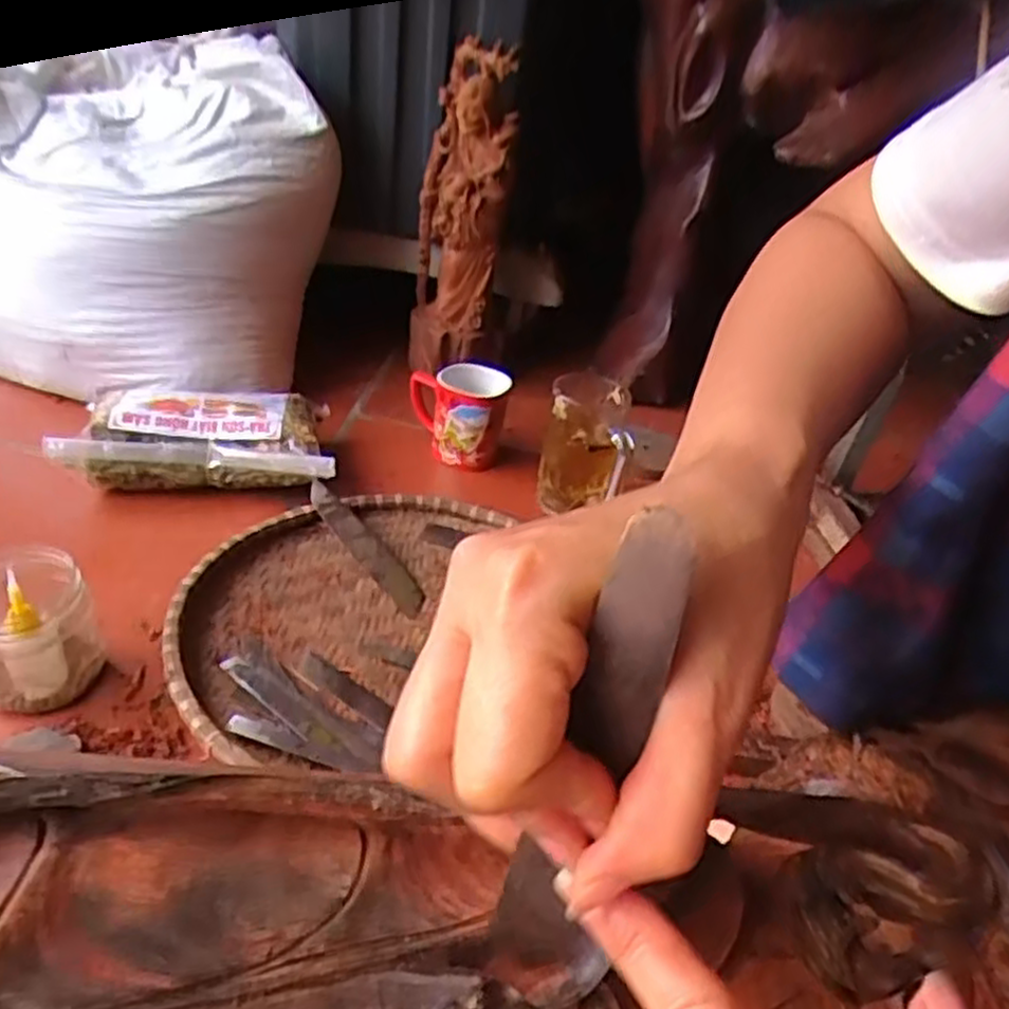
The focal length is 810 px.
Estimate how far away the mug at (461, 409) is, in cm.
85.4
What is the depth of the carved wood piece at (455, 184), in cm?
92.0
